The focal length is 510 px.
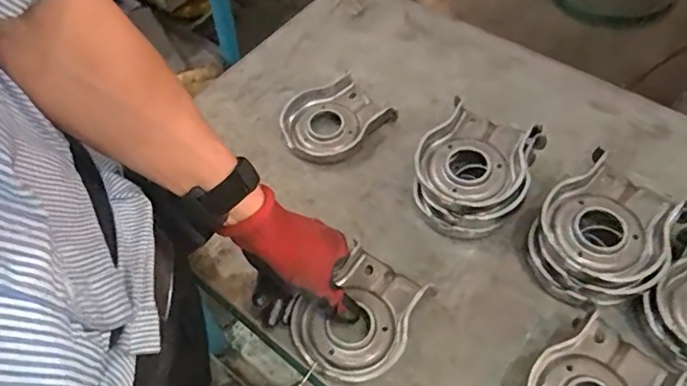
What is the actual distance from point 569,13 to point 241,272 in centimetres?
225.8

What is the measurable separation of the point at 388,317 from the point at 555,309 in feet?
0.512

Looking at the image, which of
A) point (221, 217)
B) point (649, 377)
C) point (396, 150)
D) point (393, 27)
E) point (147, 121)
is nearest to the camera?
point (147, 121)

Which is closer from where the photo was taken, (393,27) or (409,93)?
(409,93)

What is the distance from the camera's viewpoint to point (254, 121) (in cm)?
64.0

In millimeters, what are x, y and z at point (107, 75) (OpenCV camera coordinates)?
(-145, -72, 305)

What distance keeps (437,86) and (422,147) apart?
0.469 feet

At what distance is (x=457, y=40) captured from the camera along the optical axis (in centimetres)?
72.4

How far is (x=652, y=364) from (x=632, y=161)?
0.236m

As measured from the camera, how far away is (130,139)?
0.330 meters

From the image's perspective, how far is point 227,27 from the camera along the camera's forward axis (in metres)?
1.357

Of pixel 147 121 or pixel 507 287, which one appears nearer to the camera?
pixel 147 121

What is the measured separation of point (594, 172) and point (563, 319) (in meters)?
0.143

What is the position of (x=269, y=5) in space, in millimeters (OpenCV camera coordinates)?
(-307, -767, 2093)

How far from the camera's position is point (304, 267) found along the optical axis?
1.347 ft

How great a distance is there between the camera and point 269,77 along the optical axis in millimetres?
683

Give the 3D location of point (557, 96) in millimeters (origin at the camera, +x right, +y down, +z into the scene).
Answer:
(259, -117, 654)

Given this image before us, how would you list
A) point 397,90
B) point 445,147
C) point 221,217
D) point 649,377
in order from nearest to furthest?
point 221,217
point 649,377
point 445,147
point 397,90

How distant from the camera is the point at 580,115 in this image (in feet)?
2.106

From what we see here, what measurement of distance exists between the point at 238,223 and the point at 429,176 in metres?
0.227

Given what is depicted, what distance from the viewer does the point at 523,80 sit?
0.672m

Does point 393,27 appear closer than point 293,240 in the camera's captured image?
No

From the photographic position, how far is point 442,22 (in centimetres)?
74.9
